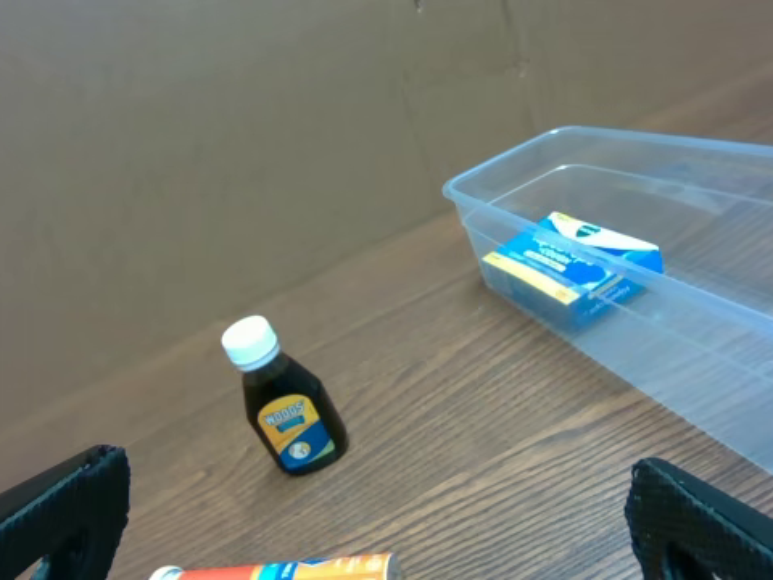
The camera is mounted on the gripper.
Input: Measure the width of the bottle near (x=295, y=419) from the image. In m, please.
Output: 0.047 meters
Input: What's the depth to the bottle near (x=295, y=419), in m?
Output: 0.326 meters
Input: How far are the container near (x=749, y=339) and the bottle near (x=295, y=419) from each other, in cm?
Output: 24.0 centimeters
